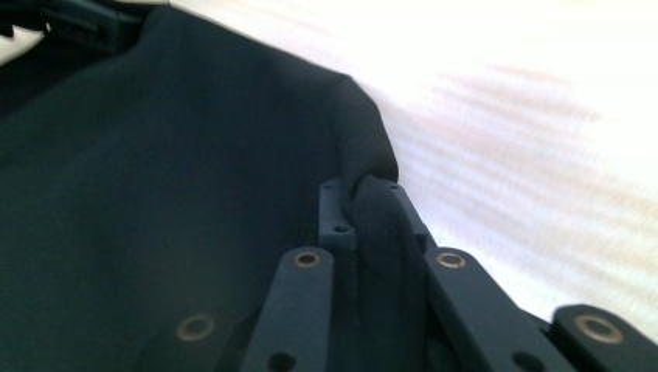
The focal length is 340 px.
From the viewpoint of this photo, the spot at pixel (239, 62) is 18.4 cm away.
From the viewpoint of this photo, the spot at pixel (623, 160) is 12.6 cm away.
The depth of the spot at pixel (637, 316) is 10.3 cm.
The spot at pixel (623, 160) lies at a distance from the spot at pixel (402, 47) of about 11.0 cm.
